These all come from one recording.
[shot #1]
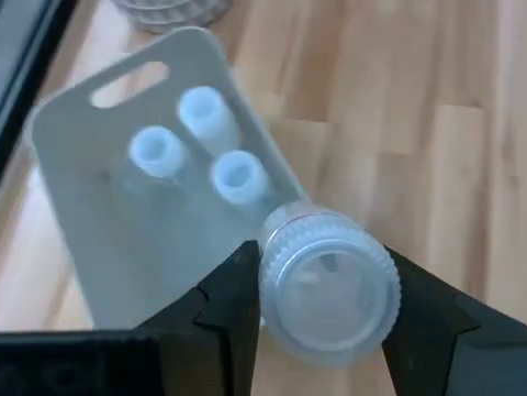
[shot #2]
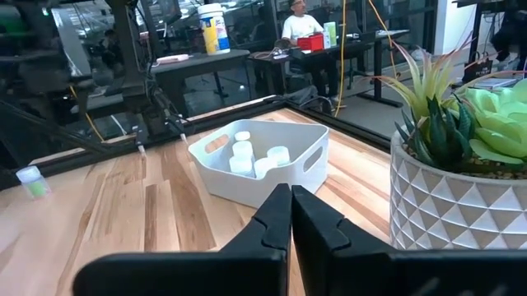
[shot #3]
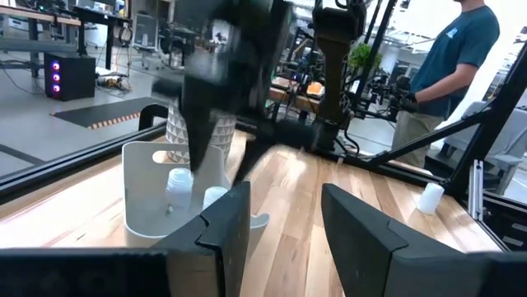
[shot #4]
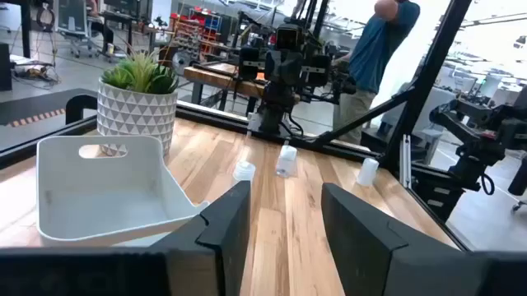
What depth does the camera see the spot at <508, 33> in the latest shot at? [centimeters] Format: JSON {"estimate_cm": 311.1}
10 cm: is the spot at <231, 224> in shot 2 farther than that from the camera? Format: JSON {"estimate": true}
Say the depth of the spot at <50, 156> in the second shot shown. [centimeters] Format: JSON {"estimate_cm": 72.2}
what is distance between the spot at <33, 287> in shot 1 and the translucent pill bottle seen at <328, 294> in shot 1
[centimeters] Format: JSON {"estimate_cm": 30.7}
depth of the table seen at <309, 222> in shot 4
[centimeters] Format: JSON {"estimate_cm": 44.6}
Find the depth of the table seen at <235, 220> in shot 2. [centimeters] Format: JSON {"estimate_cm": 37.4}
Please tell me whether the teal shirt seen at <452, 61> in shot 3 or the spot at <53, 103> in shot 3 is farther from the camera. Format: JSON {"estimate": "spot at <53, 103> in shot 3"}
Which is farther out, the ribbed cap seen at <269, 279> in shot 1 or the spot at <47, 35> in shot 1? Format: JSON {"estimate": "spot at <47, 35> in shot 1"}
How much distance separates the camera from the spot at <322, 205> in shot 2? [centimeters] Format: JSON {"estimate_cm": 8.2}
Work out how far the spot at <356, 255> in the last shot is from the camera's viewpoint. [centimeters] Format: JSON {"estimate_cm": 7.4}
